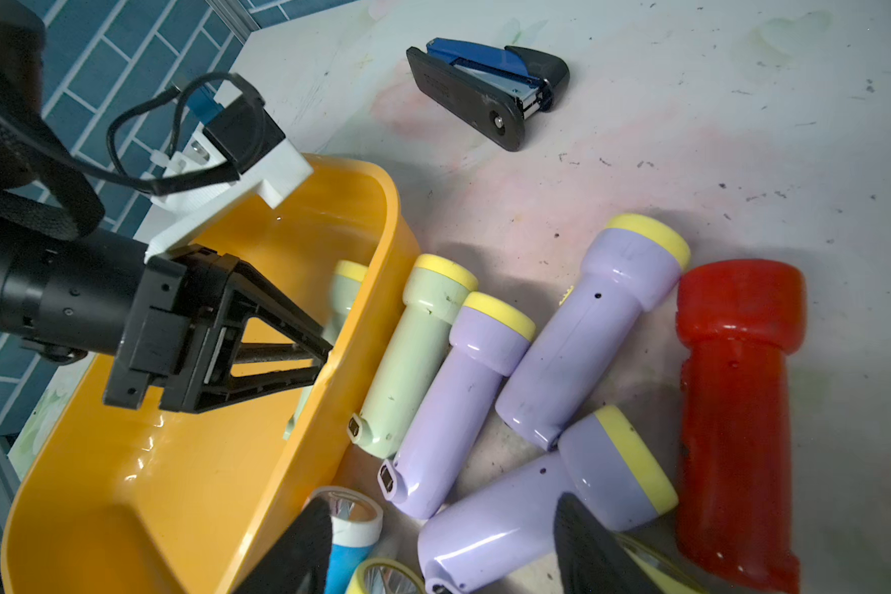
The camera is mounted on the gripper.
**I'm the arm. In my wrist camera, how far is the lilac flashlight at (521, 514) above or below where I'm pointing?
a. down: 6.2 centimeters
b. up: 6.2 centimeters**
a

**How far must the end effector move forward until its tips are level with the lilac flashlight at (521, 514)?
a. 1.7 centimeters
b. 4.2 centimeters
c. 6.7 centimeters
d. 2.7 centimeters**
b

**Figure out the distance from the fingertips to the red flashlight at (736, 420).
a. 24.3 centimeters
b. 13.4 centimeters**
b

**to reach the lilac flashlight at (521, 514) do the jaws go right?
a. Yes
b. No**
a

